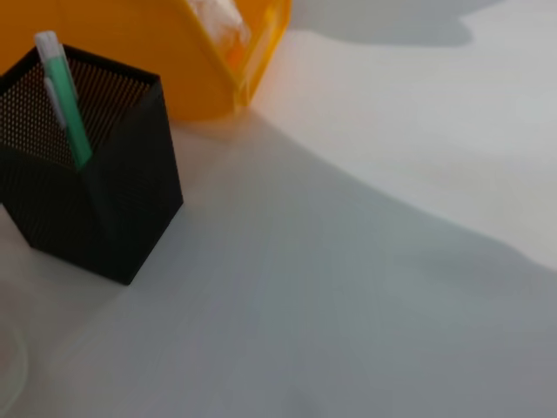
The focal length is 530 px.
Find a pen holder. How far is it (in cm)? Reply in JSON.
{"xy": [99, 217], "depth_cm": 26.3}
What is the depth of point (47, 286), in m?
0.321
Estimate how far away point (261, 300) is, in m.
0.320
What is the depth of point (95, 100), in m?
0.302
